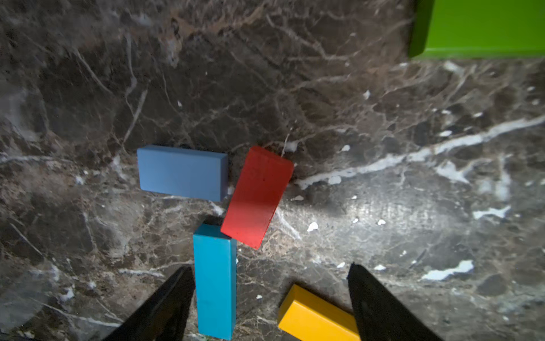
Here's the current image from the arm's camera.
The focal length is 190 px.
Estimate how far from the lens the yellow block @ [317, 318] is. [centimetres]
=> 14.0 centimetres
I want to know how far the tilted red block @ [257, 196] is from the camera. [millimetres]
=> 123 millimetres
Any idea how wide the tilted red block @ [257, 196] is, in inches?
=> 1.1 inches
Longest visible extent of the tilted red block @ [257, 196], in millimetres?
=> 64 millimetres
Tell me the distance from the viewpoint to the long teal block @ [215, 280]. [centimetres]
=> 14.7 centimetres
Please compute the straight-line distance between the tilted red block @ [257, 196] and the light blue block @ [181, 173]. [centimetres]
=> 5.3 centimetres
